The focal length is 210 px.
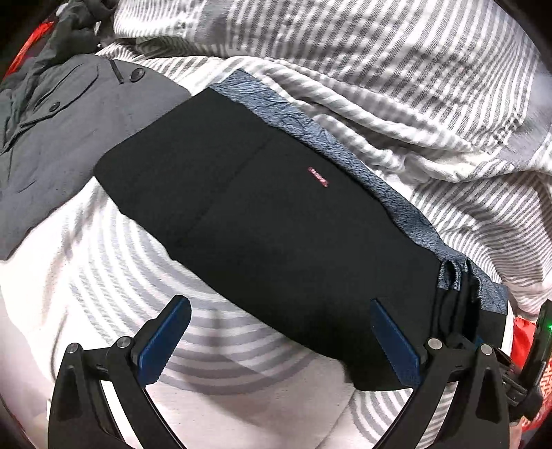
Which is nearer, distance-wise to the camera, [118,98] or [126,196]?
[126,196]

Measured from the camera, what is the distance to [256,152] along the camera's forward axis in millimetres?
165

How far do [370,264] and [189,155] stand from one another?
7.14 inches

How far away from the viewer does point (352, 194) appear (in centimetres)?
19.1

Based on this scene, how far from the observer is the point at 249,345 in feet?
0.486

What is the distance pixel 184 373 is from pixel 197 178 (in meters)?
0.148

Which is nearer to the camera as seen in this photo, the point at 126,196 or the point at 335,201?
the point at 126,196

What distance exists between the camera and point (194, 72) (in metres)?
0.218

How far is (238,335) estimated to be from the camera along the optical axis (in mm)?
148

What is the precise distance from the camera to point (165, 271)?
146 mm

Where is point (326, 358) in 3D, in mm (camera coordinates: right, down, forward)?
(45, 113, 166)

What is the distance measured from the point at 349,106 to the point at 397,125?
61 millimetres

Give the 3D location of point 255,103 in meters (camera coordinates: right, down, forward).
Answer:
(-0.021, -0.123, 0.177)

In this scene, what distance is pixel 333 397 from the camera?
15.8 centimetres

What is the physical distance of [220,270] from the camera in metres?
0.148

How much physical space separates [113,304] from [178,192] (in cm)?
10.3

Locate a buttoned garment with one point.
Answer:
(69, 138)
